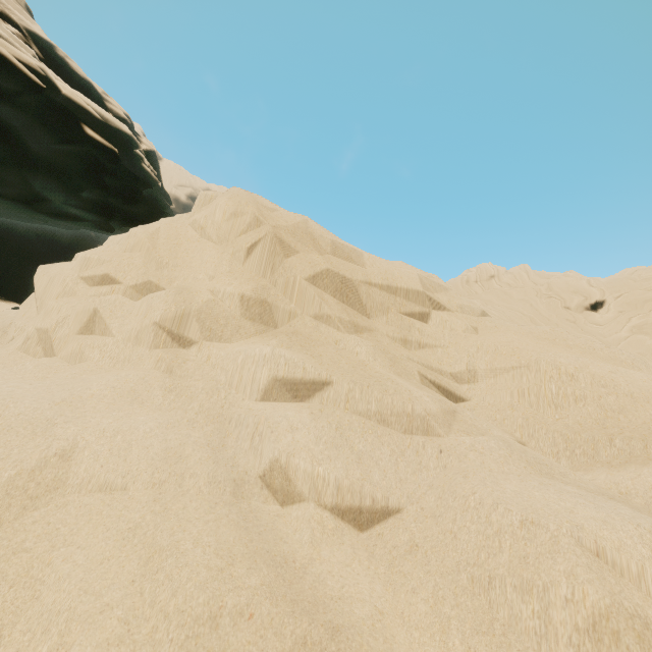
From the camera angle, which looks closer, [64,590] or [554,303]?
[64,590]

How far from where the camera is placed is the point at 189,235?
10.3ft

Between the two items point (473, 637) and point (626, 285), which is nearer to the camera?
point (473, 637)

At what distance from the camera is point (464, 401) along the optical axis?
210cm

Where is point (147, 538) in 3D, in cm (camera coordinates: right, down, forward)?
(-56, 67, 102)

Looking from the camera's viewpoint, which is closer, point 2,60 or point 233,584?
point 233,584

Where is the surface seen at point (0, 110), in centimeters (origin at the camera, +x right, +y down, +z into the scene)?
(-910, -603, 912)

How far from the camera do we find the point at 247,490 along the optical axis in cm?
127

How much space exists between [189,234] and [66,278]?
41.9 inches

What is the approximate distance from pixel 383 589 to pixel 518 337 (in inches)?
77.9

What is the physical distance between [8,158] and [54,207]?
2051 mm

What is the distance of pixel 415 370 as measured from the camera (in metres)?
2.02

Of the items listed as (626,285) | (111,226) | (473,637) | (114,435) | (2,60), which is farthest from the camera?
(626,285)

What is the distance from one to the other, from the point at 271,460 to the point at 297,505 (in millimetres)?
194

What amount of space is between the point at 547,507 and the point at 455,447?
40 centimetres

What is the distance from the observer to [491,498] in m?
1.06

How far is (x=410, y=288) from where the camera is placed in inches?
105

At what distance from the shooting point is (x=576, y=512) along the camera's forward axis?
98 centimetres

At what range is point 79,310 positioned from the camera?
7.44 ft

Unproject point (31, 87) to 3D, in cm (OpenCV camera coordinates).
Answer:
(-789, -639, 872)

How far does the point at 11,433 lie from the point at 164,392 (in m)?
0.57

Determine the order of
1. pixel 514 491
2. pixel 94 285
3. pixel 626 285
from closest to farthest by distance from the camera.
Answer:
pixel 514 491 < pixel 94 285 < pixel 626 285

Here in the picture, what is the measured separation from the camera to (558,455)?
5.25ft
